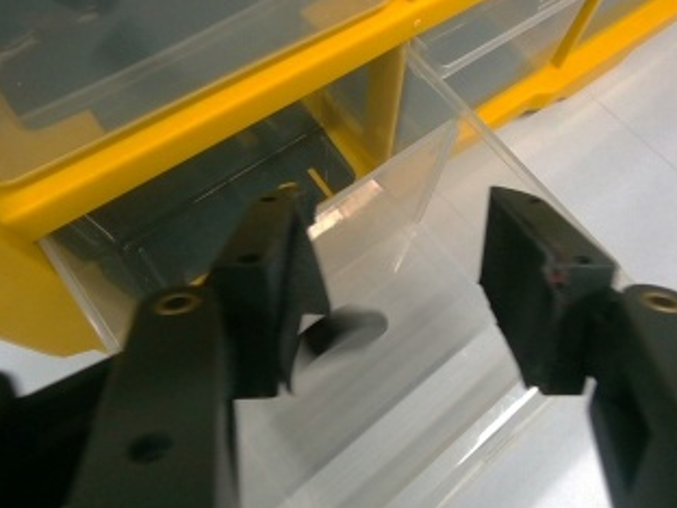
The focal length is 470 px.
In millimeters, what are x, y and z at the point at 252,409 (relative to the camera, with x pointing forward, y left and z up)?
(206, 37, -67)

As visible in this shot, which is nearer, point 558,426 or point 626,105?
point 558,426

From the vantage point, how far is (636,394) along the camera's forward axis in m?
0.064

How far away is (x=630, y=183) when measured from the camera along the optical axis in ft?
0.817

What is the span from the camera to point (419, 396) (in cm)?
20.8

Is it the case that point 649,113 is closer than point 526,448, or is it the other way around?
point 526,448

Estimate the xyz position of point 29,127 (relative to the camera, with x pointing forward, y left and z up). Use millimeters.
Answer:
(109, 69, 28)

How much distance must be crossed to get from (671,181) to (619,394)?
238 millimetres

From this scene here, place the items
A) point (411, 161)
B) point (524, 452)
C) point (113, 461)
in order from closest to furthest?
point (113, 461)
point (411, 161)
point (524, 452)

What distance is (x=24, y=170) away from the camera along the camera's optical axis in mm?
108

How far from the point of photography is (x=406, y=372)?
21.2 centimetres

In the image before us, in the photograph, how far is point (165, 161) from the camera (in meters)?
0.122

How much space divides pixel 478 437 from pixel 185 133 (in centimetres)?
17.0

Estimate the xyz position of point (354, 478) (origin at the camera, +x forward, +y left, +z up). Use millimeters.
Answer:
(195, -7, -94)

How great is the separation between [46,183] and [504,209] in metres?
0.103

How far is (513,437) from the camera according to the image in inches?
7.93

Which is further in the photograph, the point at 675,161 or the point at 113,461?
the point at 675,161

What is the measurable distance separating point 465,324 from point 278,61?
0.148 m

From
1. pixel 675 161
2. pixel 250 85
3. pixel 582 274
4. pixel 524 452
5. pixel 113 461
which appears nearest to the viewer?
pixel 113 461

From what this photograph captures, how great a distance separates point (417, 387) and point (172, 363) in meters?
0.161

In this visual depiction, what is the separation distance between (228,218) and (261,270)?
5.64 inches

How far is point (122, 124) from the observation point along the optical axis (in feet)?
0.376

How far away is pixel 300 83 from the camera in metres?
0.129
